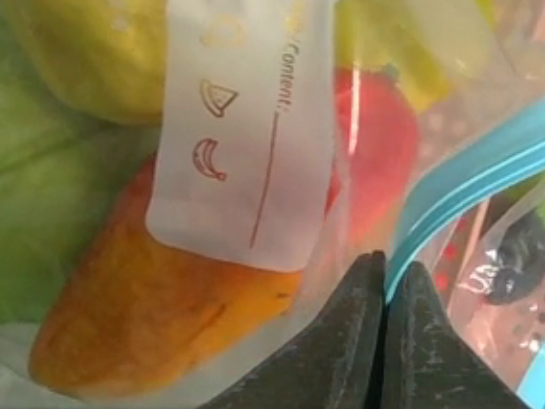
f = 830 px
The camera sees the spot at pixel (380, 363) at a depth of 98 mm.
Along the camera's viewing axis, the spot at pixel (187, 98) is 186 mm out.
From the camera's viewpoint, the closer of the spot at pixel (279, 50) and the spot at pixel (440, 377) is the spot at pixel (440, 377).
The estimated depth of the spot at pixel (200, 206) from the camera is 192 mm.
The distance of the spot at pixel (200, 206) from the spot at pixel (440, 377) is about 110 mm.
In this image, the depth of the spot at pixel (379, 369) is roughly 97 mm.
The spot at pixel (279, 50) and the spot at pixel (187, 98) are 23 mm apart.
